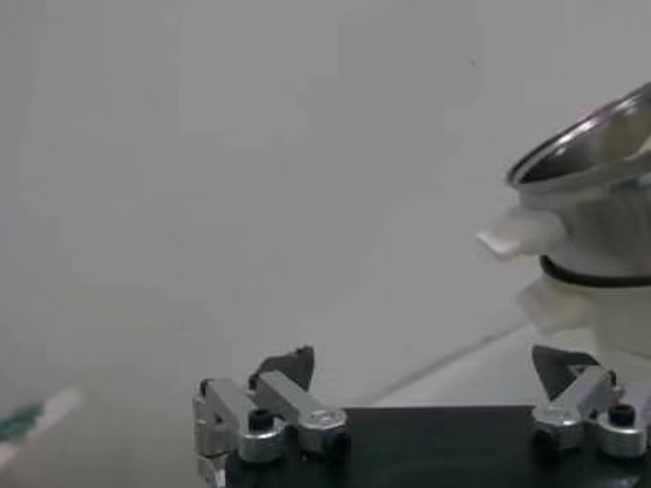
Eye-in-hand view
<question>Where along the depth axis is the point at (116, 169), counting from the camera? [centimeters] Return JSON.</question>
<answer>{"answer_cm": 71.7}</answer>
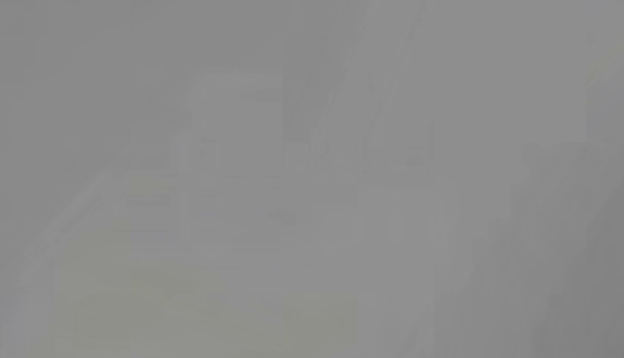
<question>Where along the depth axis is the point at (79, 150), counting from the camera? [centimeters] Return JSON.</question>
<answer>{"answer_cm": 62.3}</answer>
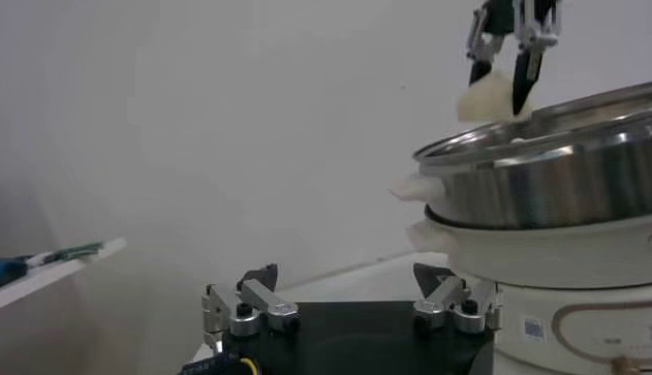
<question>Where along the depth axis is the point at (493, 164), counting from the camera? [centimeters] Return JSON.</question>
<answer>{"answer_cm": 28.3}</answer>
